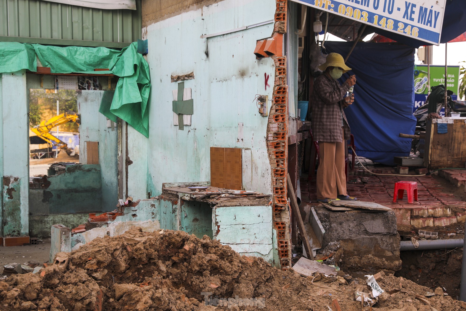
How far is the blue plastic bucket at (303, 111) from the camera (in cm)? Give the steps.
Edges: (303, 100), (302, 120)
Actual span ≈ 37.4 cm
Span in the image = √((303 − 302)² + (120 − 100)²) = 20 px
Focal length ≈ 400 px
Depth = focal length × actual span ÷ span in the image = 400 × 37.4 ÷ 20 = 748.0 cm
